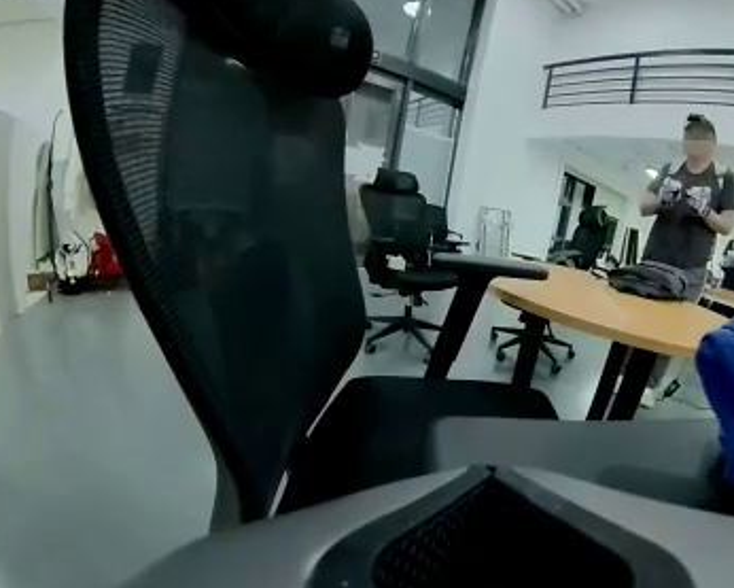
Roughly how much farther back than the point at (684, 319) is the point at (508, 18)?
approximately 3.02 m
How far is the point at (508, 18) located from the point at (365, 177)?
approximately 3.18 m
I want to know how far the point at (495, 185) is from the camera.
approximately 4.44 m
